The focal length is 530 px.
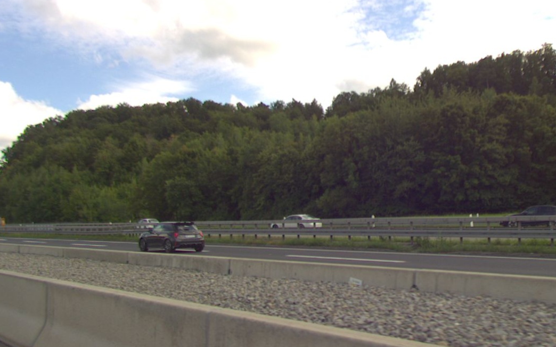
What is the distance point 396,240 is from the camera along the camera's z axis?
84.0 ft

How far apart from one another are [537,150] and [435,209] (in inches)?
545

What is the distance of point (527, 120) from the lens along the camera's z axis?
2447 inches

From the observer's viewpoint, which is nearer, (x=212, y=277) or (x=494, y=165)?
(x=212, y=277)

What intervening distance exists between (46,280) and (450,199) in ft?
187

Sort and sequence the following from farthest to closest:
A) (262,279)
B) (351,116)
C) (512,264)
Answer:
(351,116) > (512,264) > (262,279)

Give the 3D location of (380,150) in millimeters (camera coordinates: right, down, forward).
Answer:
(12848, -2855, 66007)

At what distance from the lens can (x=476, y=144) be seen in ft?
196

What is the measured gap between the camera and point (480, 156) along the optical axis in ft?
197

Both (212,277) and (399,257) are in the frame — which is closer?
(212,277)

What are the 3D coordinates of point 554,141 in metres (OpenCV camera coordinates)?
(32.22, -3.88, 58.54)

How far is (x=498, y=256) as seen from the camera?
19.2 m

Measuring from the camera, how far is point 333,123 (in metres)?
70.4

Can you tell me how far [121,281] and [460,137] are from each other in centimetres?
5822

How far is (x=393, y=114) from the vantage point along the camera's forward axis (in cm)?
6926

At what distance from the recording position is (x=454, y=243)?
22483 millimetres

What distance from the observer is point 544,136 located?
5884cm

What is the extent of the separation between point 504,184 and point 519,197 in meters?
3.56

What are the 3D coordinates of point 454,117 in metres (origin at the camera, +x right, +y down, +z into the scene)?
(20.87, -6.56, 61.58)

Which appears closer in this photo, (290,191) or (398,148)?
(398,148)

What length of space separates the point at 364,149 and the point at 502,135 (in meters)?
16.9

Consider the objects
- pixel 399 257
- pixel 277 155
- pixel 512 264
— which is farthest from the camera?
pixel 277 155

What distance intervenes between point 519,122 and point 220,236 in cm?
5068
